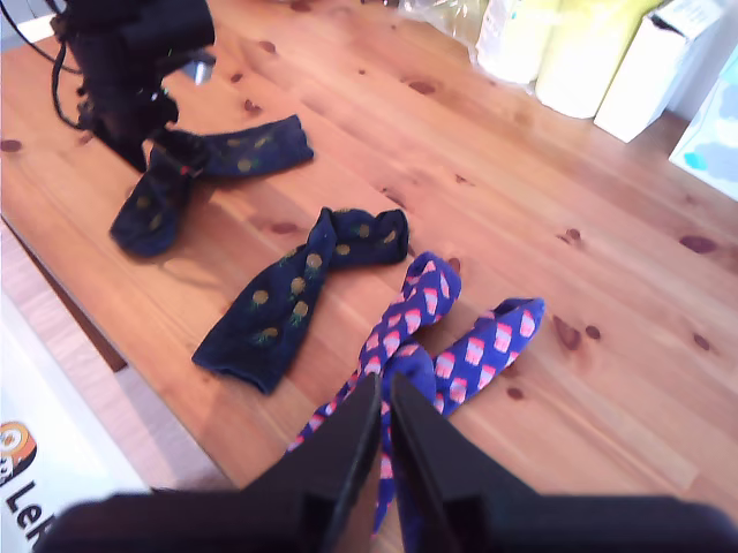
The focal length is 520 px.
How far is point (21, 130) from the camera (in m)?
0.641
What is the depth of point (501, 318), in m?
0.457
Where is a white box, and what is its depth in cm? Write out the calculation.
Location: (641, 89)
Edges: (630, 47), (676, 75)
Apparent size = √((676 - 630)² + (75 - 47)²) = 54 px
Actual size ≈ 6.4 cm
Depth = focal length · actual size / apparent size = 520 · 6.4 / 54 = 61.6 cm
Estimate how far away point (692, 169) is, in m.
0.659
